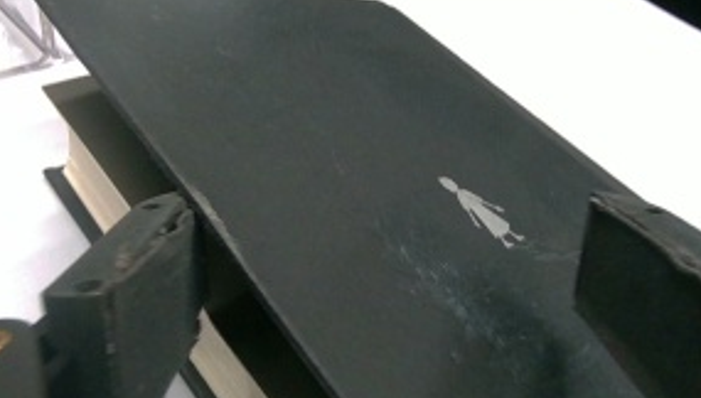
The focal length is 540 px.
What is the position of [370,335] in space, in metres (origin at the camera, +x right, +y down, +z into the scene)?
(0.003, 0.021, 0.083)

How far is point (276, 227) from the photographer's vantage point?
93 millimetres

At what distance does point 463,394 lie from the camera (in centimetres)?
8.1

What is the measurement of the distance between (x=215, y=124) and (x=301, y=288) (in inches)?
1.71

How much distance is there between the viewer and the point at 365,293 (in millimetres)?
90

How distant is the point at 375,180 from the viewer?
11.7cm

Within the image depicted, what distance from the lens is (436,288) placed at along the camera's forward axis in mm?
98

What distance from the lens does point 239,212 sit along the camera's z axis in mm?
92

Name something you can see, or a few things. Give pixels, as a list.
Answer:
- page block (227,372)

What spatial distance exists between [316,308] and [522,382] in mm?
36

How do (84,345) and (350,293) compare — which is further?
(350,293)

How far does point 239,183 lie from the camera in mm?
98

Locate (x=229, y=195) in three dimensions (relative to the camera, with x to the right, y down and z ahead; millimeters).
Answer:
(-21, -1, 95)

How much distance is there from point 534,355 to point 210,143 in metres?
0.071

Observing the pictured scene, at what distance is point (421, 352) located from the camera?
0.277ft
